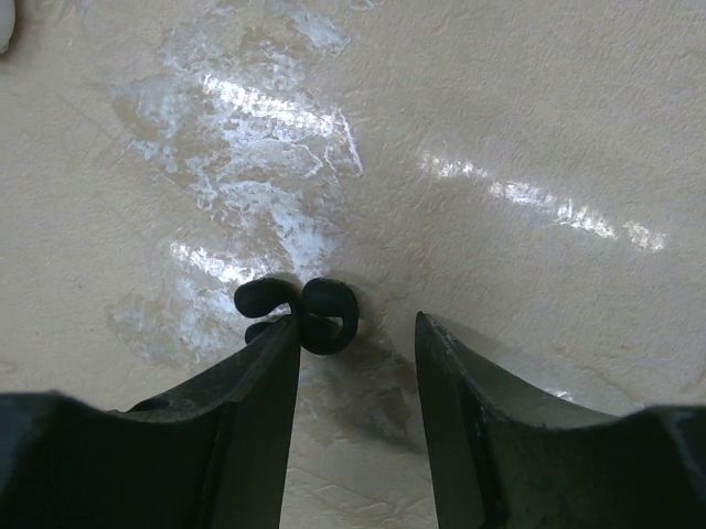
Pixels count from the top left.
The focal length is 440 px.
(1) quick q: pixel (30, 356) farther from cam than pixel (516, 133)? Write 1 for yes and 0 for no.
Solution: 1
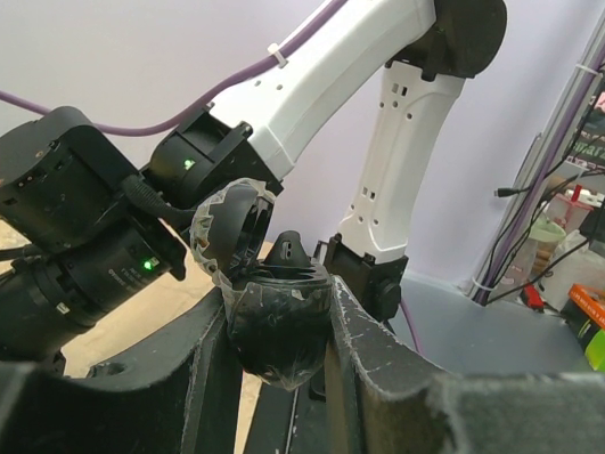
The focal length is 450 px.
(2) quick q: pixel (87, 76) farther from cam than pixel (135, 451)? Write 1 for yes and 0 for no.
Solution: 1
